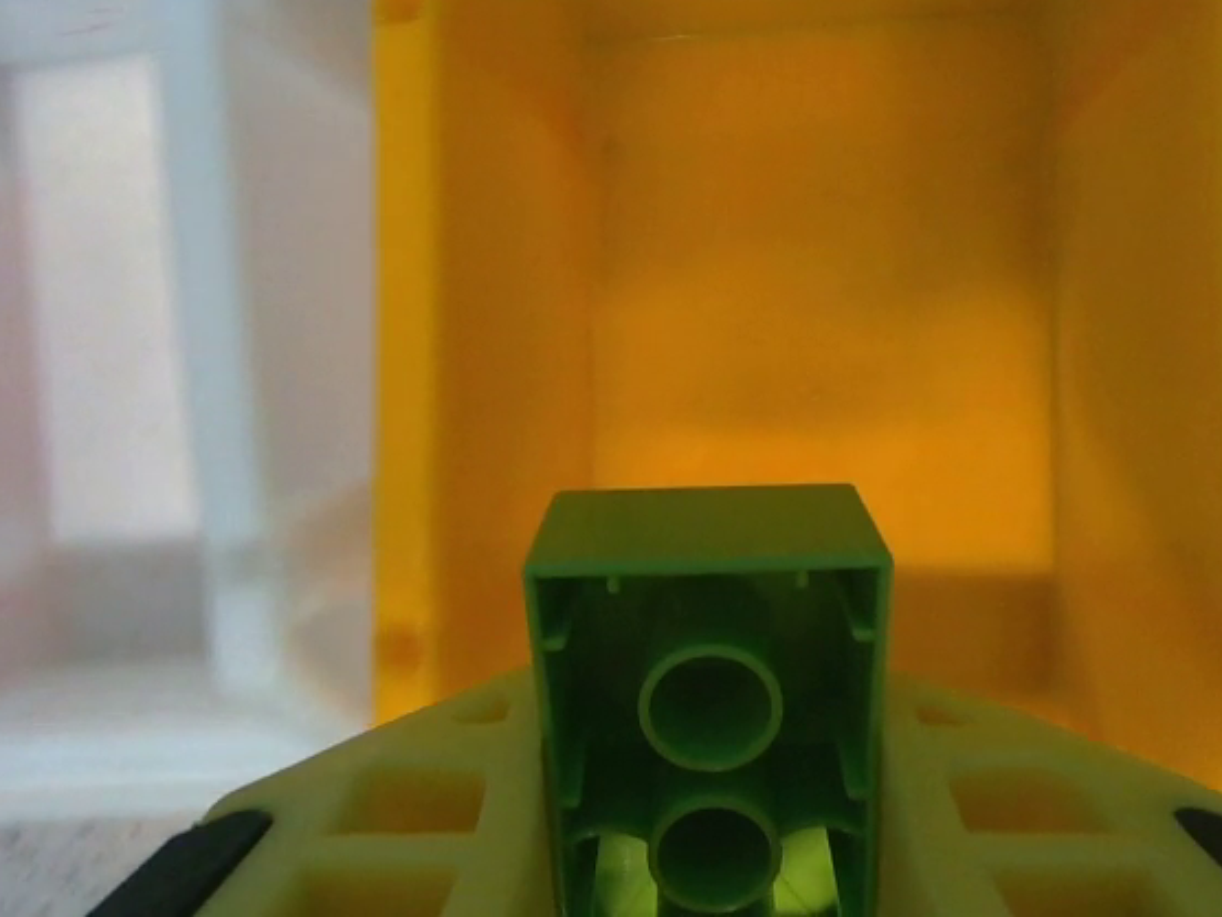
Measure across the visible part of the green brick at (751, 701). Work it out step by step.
Real span ≈ 2.7 cm
Edges: (541, 701), (880, 701)
Apparent span = 880 − 541 = 339 px
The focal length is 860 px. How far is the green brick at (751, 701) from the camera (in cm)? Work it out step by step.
Depth = focal length × real span / apparent span = 860 × 2.7 / 339 = 6.8 cm
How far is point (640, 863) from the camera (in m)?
0.08
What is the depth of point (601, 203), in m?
0.19
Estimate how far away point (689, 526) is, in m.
0.07
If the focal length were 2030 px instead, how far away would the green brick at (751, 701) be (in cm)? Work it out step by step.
Depth = focal length × real span / apparent span = 2030 × 2.7 / 339 = 16.2 cm
